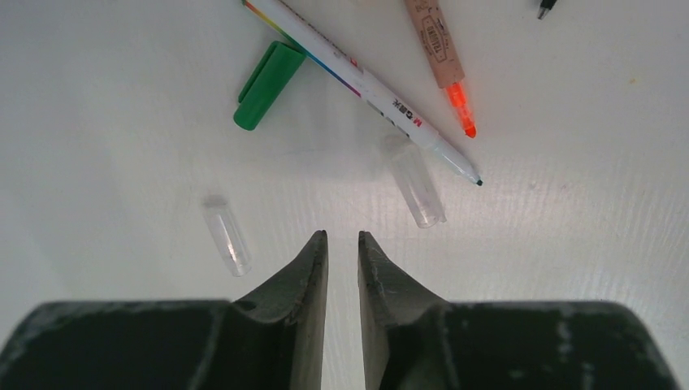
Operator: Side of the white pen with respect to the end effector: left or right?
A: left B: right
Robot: B
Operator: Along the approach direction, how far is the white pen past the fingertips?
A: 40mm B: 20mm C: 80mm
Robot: A
